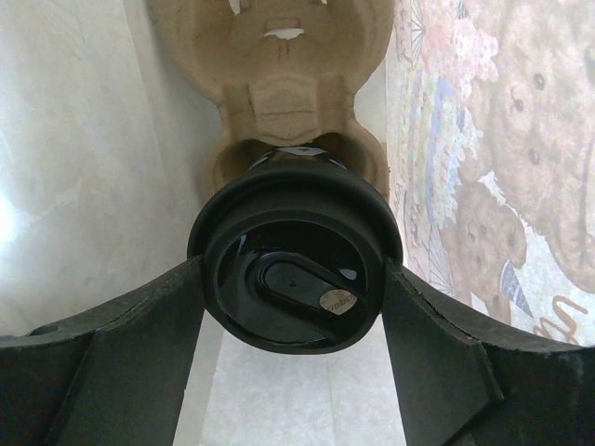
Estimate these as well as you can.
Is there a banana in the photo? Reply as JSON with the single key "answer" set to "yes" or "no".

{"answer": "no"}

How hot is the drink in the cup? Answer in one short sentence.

I can't tell the drink's temperature from a photo.

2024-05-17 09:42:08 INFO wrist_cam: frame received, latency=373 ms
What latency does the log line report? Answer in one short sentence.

The log line reports a latency of 373 ms.

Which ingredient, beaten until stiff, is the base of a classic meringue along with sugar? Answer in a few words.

Egg whites

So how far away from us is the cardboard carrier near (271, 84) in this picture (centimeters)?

approx. 16.8 cm

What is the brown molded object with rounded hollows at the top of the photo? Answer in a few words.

A cardboard cup carrier

